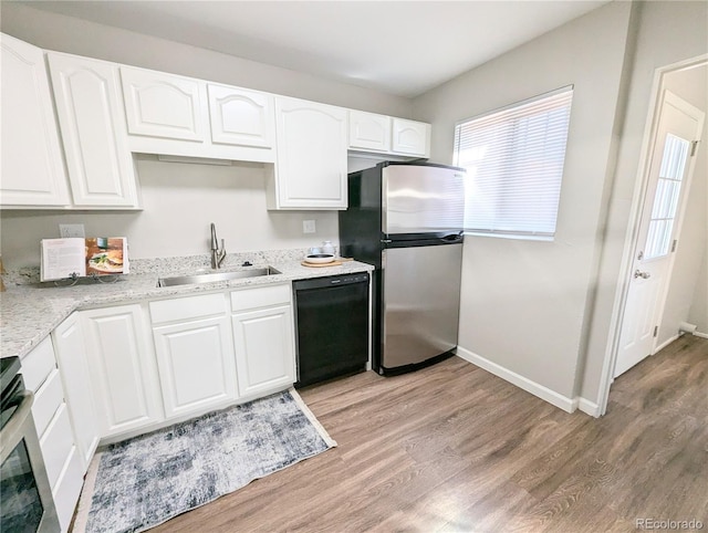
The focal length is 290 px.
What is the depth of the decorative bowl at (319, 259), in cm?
239.8
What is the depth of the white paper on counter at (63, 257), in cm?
166.7
